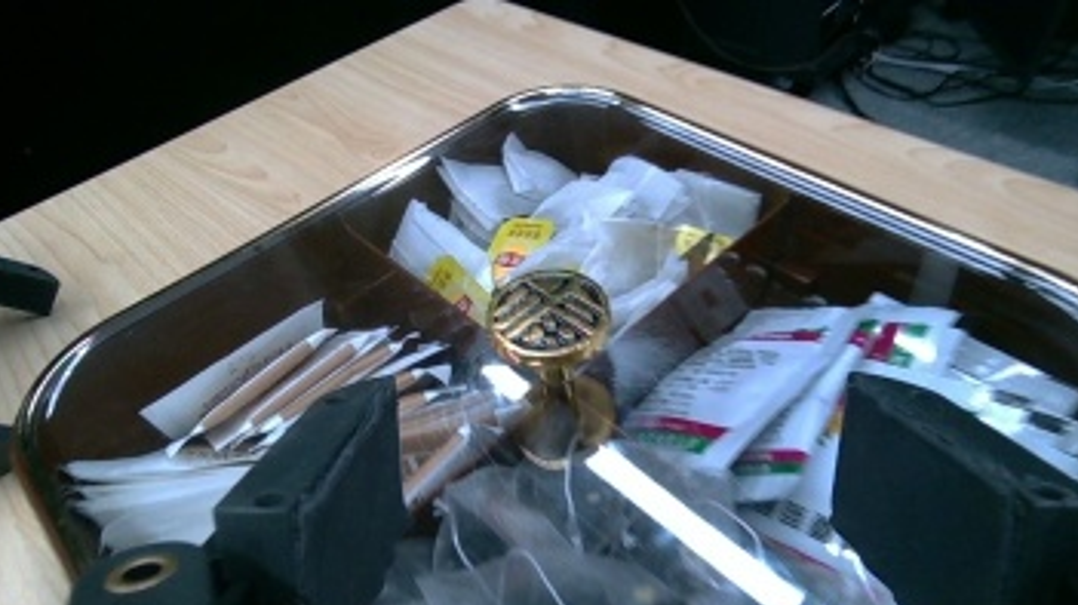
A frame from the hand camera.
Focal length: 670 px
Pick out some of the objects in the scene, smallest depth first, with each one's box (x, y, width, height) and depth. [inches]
- clear plastic packet: [617, 442, 145, 154], 6.6 in
- clear plastic packet: [433, 467, 138, 104], 6.7 in
- clear plastic packet: [623, 307, 231, 160], 8.1 in
- white paper packet: [141, 301, 185, 138], 8.6 in
- white tea bag: [673, 169, 89, 71], 10.4 in

